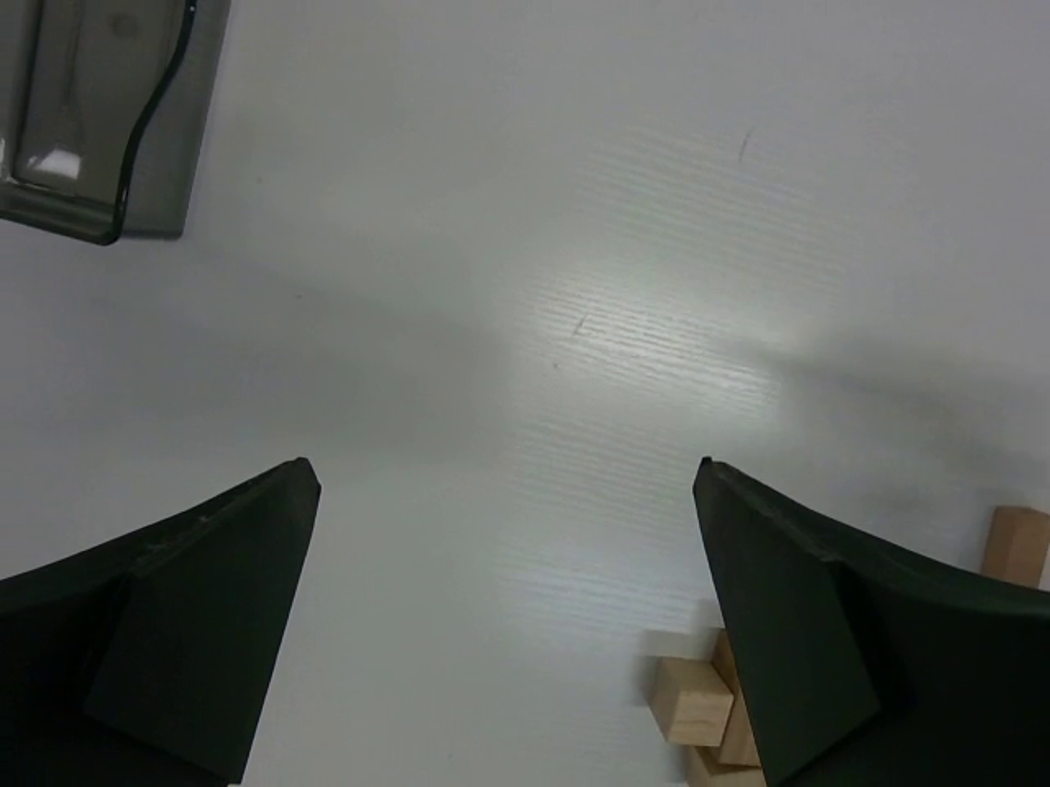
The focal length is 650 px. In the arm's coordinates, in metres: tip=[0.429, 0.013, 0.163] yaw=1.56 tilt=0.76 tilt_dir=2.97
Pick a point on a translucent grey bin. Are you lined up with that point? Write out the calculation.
Translucent grey bin: at (104, 115)
Spot straight below the gripper: (466, 394)
Offset right in the image ≈ -0.140 m
Offset up in the image ≈ 0.116 m
Image right, in the arm's axes = (cos(yaw), sin(yaw)) = (cos(1.56), sin(1.56)) = (0.011, 1.000)
Image up, in the arm's axes = (-sin(yaw), cos(yaw)) = (-1.000, 0.011)
Move = offset right × image right + offset up × image up = -0.140 × (0.011, 1.000) + 0.116 × (-1.000, 0.011) = (-0.118, -0.139) m
New position = tip + move = (0.429, 0.013) + (-0.118, -0.139) = (0.311, -0.126) m
Distance to move = √((-0.118)² + (-0.139)²) = 0.182 m
Lined up (within 0.02 m)? 0.182 ≥ 0.02, so no
